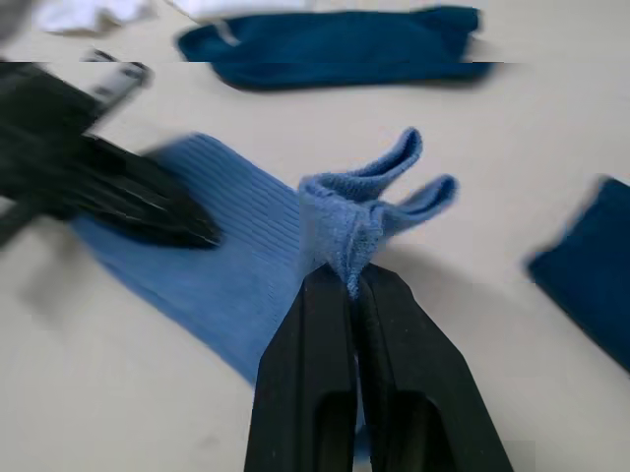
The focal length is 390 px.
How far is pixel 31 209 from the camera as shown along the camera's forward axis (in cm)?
17.1

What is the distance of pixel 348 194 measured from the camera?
0.336ft

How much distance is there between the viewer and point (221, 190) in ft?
0.655

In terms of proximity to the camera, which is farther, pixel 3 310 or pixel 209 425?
pixel 3 310

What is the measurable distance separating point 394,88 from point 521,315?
169mm

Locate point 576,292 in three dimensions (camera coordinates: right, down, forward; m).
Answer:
(0.105, 0.022, 0.156)

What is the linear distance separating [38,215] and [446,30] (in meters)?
0.264

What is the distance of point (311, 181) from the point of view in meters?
0.103

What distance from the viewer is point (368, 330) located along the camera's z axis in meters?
0.070

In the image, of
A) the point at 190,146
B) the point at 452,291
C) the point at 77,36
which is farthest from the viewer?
the point at 77,36

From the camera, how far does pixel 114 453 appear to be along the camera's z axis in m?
0.133

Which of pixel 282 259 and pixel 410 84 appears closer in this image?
pixel 282 259

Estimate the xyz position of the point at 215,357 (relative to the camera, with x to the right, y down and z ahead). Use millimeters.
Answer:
(-40, 47, 152)

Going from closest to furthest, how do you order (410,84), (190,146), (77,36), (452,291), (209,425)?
(209,425) < (452,291) < (190,146) < (410,84) < (77,36)

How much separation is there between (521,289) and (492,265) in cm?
1.5

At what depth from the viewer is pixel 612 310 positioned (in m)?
0.150

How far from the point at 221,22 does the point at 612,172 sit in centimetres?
27.9

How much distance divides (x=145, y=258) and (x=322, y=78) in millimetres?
169

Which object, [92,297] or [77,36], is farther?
[77,36]

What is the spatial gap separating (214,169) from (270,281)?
0.243 feet

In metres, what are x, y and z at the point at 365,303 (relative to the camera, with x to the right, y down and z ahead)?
(0.009, 0.013, 0.075)

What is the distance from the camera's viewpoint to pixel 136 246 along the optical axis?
7.16 inches

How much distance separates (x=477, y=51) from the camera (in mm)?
277
